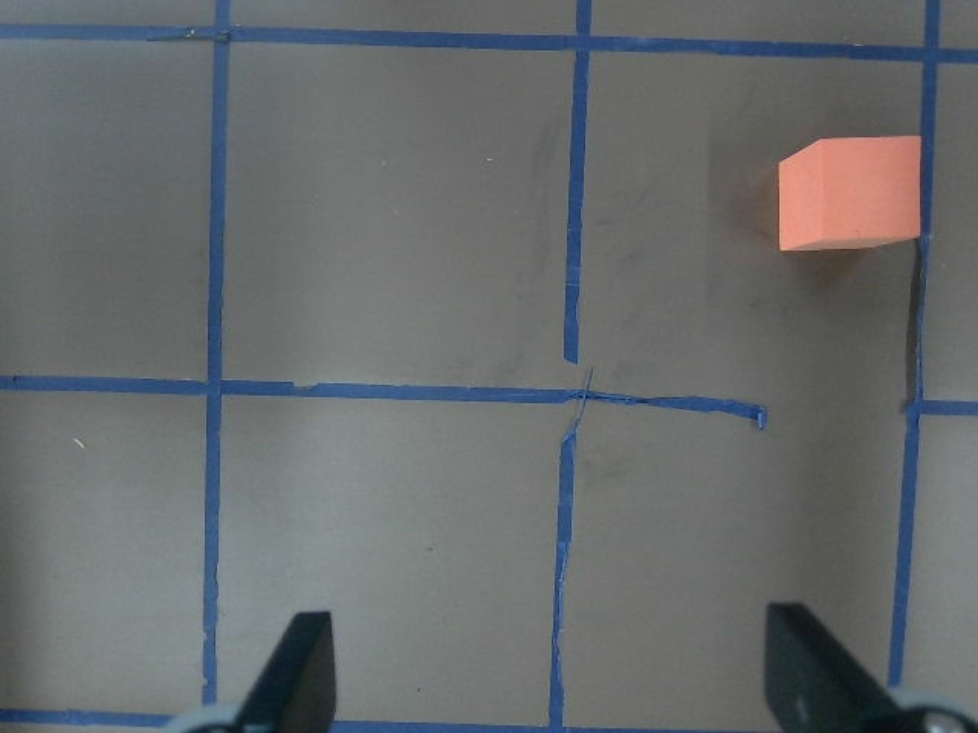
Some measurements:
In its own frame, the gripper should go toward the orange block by 19.9 cm right and 13.7 cm up.
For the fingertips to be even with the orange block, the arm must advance 28.4 cm.
